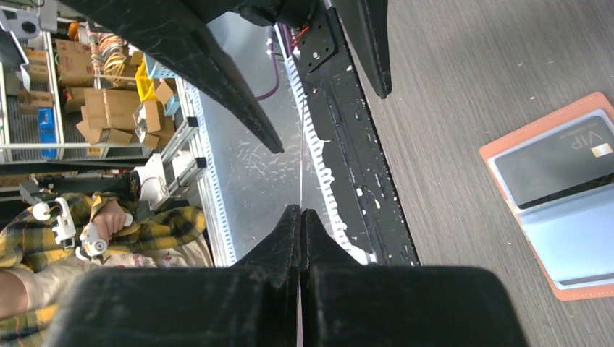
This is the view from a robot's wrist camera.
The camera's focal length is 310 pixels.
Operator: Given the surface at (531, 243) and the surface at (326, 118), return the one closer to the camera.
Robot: The surface at (531, 243)
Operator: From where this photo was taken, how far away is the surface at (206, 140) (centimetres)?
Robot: 82.1 centimetres
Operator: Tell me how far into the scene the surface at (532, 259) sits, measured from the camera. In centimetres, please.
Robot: 30.4 centimetres
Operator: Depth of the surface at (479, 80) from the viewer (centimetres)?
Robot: 32.6 centimetres
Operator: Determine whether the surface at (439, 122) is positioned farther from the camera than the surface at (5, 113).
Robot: Nope
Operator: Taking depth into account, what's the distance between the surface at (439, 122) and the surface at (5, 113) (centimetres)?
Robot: 361.4 centimetres
